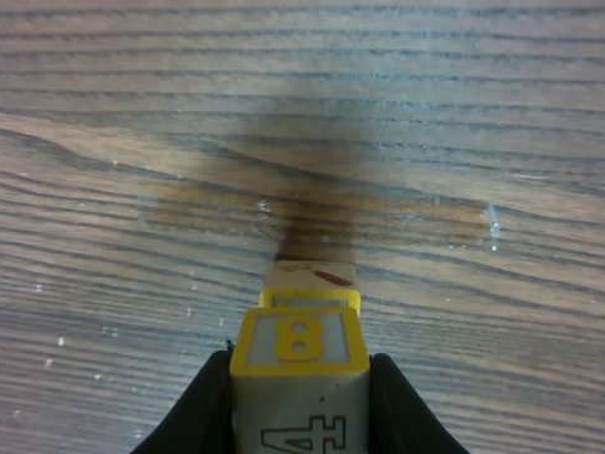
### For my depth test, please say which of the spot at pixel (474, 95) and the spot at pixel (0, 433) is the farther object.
The spot at pixel (0, 433) is farther.

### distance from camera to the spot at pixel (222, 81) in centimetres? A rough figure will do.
Roughly 14 centimeters from the viewpoint.

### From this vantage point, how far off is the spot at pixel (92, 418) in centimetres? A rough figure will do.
Looks like 17 centimeters.

